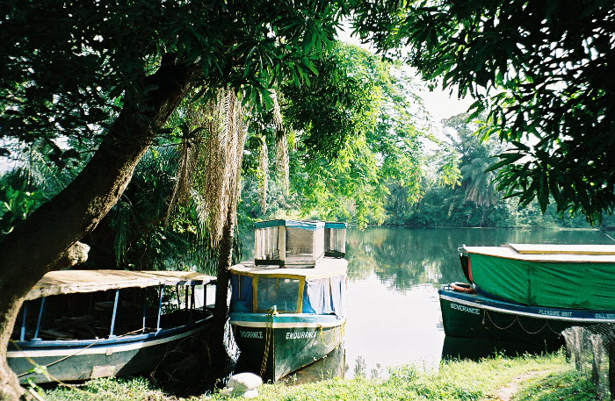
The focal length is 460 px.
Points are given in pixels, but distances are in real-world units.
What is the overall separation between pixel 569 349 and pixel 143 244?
10.8 meters

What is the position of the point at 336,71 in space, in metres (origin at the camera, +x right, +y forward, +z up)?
(0.54, 8.52, 2.38)

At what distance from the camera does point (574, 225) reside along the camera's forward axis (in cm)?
6338

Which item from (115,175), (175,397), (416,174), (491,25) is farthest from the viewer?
(416,174)

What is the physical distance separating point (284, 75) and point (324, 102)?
3.05 meters

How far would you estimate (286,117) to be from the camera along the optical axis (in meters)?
9.45

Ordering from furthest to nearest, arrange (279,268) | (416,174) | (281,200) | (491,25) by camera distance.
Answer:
(281,200), (416,174), (279,268), (491,25)

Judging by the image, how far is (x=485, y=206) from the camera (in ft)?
199

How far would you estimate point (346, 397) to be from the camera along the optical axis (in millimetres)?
7793

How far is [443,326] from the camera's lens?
15.8 metres

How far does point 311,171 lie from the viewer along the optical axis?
16547mm

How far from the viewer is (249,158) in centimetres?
1345

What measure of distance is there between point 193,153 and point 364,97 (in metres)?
3.74

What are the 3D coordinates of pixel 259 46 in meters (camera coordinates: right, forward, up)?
(-0.45, 4.30, 1.43)

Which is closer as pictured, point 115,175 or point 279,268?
point 115,175

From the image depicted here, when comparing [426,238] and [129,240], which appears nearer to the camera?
[129,240]

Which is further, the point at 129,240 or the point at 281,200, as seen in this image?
the point at 281,200

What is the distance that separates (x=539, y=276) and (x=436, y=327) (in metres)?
4.20

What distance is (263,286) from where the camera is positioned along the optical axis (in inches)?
438

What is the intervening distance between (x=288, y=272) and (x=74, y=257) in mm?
6428

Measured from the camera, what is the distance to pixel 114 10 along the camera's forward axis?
12.7ft

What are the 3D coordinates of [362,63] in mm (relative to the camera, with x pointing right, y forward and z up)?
(2314, 19438, 5776)

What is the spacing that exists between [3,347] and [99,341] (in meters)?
4.38
